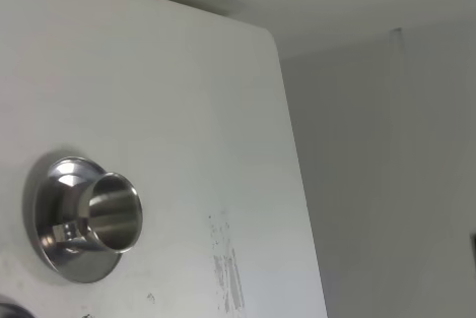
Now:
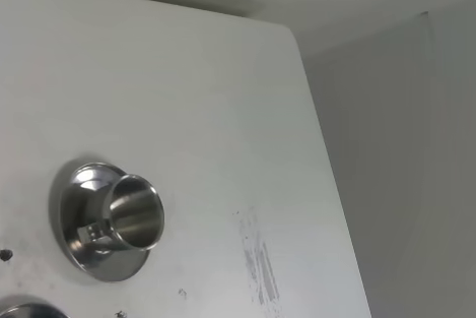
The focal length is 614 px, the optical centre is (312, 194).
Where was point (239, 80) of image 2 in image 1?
[219, 81]
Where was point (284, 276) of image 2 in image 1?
[250, 285]
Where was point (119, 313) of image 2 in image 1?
[86, 316]
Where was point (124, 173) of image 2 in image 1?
[103, 170]
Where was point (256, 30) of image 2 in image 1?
[238, 32]
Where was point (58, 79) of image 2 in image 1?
[41, 66]
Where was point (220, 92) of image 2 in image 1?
[201, 92]
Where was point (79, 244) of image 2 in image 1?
[51, 241]
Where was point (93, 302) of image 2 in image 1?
[62, 303]
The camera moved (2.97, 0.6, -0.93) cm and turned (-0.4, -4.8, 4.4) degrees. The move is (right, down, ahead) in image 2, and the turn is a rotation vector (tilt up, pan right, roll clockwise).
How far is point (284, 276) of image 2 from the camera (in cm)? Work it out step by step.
Same point in image 1: (250, 285)
Lens distortion: small
Corrected for the turn = (250, 285) rotated by (0.4, 4.8, -4.4) degrees = (309, 283)
Shift in x = 309 - 284 = 25 px
Pixels from centre = 309 - 312 = -3 px
Depth = (focal length * move right - pixels from centre * move ahead) / shift = (614 * 2.97 - (-3) * (-0.93)) / 25 = (1823.58 - 2.79) / 25 = 1820.79 / 25 = 72.8 cm
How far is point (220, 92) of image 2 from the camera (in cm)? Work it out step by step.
Same point in image 1: (201, 92)
Lens distortion: small
Corrected for the turn = (201, 92) rotated by (0.4, 4.8, -4.4) degrees = (246, 96)
Shift in x = 246 - 220 = 26 px
Pixels from centre = 246 - 312 = -66 px
Depth = (focal length * move right - pixels from centre * move ahead) / shift = (614 * 2.97 - (-66) * (-0.93)) / 26 = (1823.58 - 61.38) / 26 = 1762.2 / 26 = 67.8 cm
